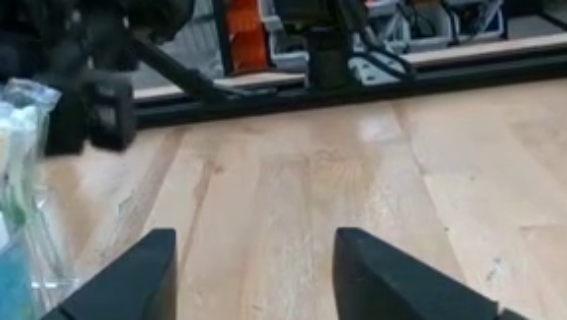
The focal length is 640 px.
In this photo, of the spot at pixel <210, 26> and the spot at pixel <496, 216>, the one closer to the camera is the spot at pixel <496, 216>.
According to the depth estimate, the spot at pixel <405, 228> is 0.484 m from the camera.
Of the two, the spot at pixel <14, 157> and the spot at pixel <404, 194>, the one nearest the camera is the spot at pixel <14, 157>.
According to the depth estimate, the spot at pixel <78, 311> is 0.071 m from the camera.
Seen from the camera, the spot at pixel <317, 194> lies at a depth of 0.551 m.
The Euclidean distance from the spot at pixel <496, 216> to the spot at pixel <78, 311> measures 0.449 m.
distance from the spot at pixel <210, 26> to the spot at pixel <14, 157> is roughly 2.436 m
